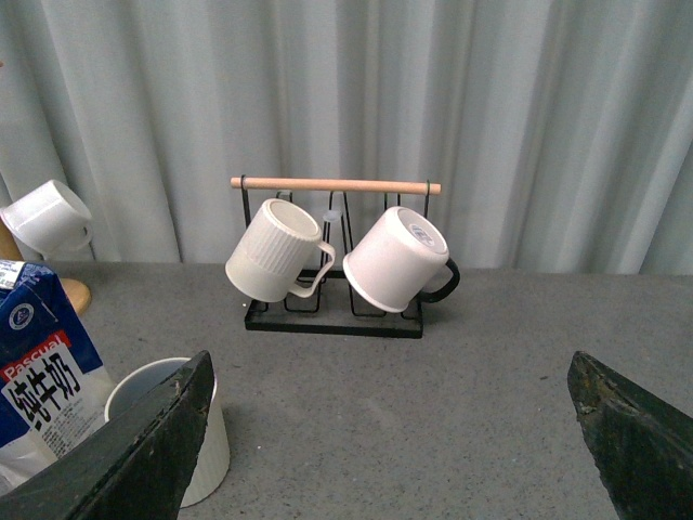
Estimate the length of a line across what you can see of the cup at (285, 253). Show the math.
Physical span ≈ 11.4 cm
Edges: (257, 299), (309, 215)
Span in pixels = √((309 − 257)² + (299 − 215)²) = 99 px
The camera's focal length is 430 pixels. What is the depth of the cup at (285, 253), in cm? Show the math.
Distance = focal length × physical span ÷ span in pixels = 430 × 11.4 ÷ 99 = 49.5 cm
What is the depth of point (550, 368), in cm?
49.1
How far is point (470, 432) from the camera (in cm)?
41.6
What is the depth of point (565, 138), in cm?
61.4
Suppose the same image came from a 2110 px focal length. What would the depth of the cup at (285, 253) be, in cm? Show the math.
Distance = focal length × physical span ÷ span in pixels = 2110 × 11.4 ÷ 99 = 243.0 cm
